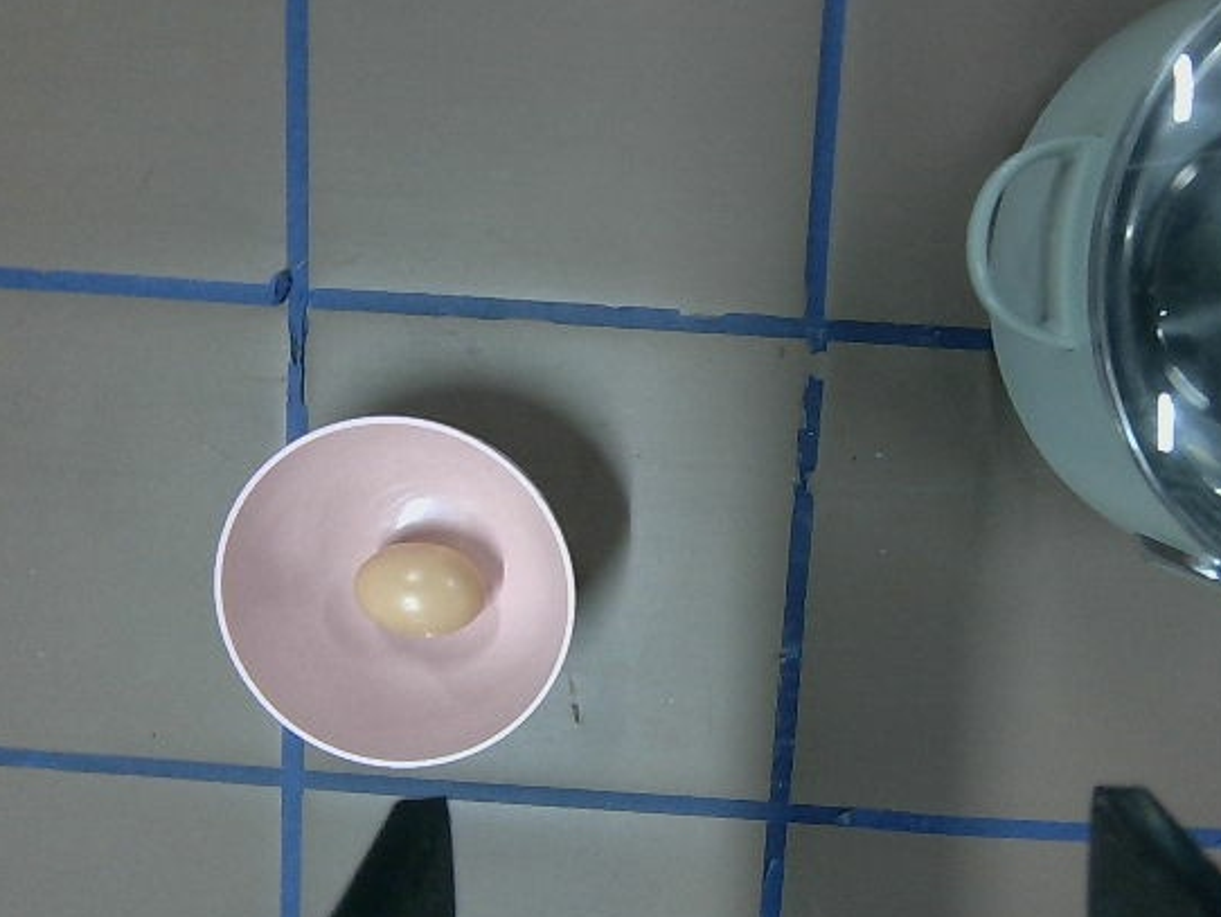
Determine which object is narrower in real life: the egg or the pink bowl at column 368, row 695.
The egg

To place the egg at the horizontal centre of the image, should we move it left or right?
Right

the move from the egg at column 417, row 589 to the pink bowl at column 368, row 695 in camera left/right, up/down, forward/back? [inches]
Left: 1.0 in, then down: 1.9 in, then forward: 0.4 in

